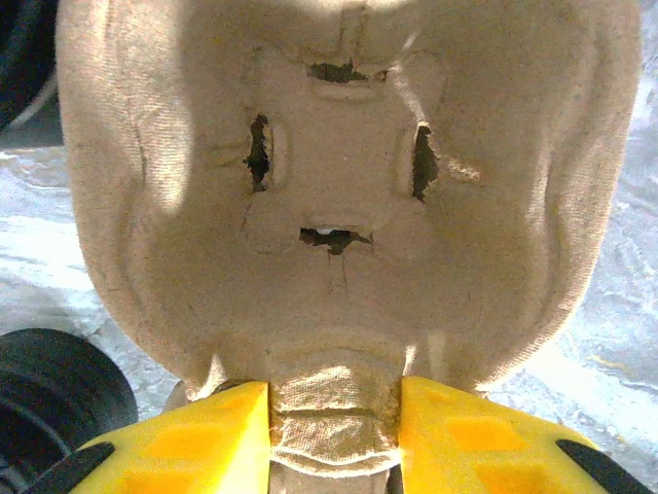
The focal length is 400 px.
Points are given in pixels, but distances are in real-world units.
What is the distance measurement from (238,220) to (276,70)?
0.040 m

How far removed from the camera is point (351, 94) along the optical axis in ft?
0.365

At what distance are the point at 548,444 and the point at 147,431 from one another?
0.215 feet

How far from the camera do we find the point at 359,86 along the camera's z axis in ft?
0.364

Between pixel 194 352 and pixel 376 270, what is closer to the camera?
pixel 194 352

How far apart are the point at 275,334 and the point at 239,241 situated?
2.8 centimetres

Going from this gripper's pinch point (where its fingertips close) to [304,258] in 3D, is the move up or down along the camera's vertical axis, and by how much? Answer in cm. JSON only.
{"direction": "up", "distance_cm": 3.2}

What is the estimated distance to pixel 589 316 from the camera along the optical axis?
0.190 meters

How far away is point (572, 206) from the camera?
0.082 m

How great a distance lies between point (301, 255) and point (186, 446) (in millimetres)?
56

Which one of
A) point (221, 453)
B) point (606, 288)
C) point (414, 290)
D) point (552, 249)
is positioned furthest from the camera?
point (606, 288)

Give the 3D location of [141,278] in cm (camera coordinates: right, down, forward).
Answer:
(-3.9, 0.6, 8.3)

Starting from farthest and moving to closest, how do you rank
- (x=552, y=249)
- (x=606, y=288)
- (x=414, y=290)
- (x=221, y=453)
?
(x=606, y=288)
(x=414, y=290)
(x=552, y=249)
(x=221, y=453)

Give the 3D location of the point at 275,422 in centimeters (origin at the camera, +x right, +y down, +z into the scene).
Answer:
(-1.2, 3.8, 8.6)

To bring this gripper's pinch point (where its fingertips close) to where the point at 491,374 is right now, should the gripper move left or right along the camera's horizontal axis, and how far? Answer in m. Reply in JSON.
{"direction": "right", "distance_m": 0.034}

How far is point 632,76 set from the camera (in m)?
0.078

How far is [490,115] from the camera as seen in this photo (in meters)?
0.098

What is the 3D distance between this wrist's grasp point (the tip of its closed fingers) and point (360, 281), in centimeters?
3.1

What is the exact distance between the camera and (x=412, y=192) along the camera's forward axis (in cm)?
12.4

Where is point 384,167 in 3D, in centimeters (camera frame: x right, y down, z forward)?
(1.6, -2.4, 11.9)

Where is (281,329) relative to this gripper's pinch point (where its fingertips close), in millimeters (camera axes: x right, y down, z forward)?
(-12, -16, -1)

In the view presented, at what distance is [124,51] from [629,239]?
8.22 inches

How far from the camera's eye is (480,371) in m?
0.088

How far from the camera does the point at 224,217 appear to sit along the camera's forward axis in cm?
10.0

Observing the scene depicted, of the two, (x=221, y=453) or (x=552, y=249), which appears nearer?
(x=221, y=453)

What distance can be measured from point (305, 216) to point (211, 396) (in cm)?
5.5

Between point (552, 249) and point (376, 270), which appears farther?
point (376, 270)
